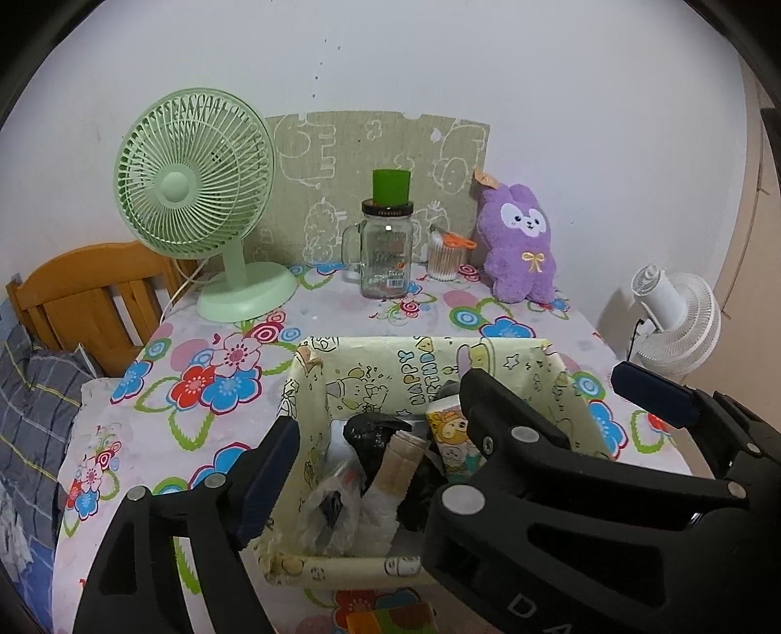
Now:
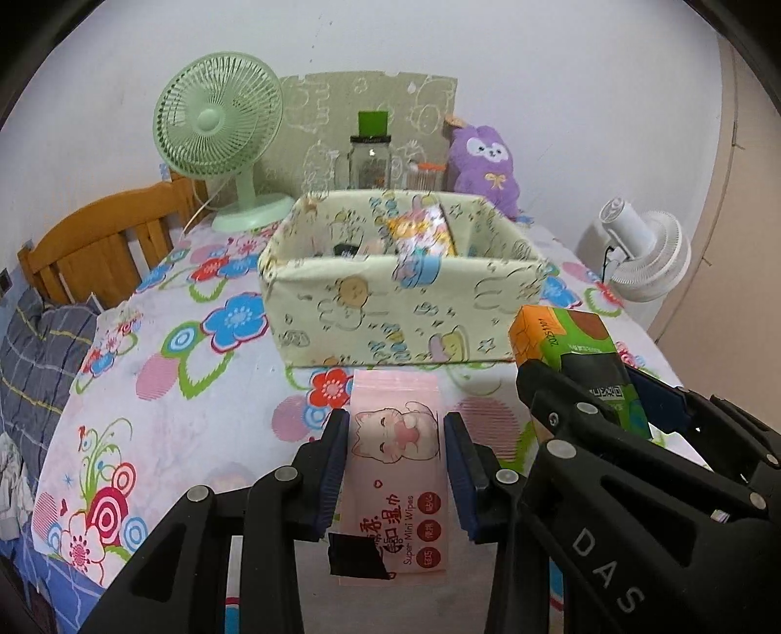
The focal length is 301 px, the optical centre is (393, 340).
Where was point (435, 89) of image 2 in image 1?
[464, 137]
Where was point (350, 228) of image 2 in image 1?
[369, 386]
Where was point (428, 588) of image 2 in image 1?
out of view
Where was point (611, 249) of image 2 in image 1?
[641, 322]
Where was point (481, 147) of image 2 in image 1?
[517, 216]
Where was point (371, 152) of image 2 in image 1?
[388, 228]
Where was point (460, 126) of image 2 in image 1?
[491, 186]
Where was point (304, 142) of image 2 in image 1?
[306, 199]
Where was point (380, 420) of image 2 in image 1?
out of view
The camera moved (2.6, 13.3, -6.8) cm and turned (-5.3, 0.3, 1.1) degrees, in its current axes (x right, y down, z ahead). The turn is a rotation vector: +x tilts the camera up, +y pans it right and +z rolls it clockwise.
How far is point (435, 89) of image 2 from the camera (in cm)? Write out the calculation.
Match in image 1: (464, 137)
Lens distortion: too large to triangulate
Depth by eye ≈ 46.3 cm
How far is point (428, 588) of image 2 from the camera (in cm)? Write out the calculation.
Match in image 1: out of view, so can't triangulate
Depth by eye ≈ 12.5 cm
